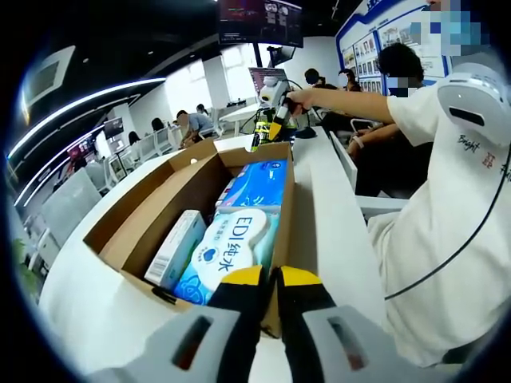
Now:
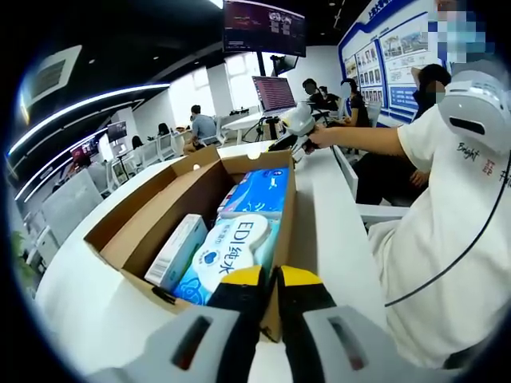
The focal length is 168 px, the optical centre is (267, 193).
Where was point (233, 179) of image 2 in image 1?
[231, 172]
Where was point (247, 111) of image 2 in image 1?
[245, 102]
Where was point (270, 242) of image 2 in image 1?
[269, 238]
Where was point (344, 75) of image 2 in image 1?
[342, 65]
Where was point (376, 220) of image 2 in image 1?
[375, 212]
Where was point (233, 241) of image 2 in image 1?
[232, 237]
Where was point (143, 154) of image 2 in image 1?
[140, 149]
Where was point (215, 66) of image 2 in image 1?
[211, 59]
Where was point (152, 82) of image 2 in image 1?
[148, 77]
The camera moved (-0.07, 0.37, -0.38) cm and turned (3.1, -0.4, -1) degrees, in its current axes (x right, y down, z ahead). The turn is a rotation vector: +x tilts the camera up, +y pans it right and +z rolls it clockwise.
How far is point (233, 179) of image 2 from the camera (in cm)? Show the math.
In image 1: (231, 172)
Lens distortion: small
Without the rotation = (231, 172) rotated by (-3.1, 0.4, 1) degrees = (233, 181)
Parallax in y = 181 - 179 = 2 px, too small to triangulate
Depth ≈ 36.1 cm
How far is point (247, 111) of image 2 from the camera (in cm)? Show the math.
In image 1: (245, 102)
Lens distortion: too large to triangulate
Depth ≈ 421.5 cm
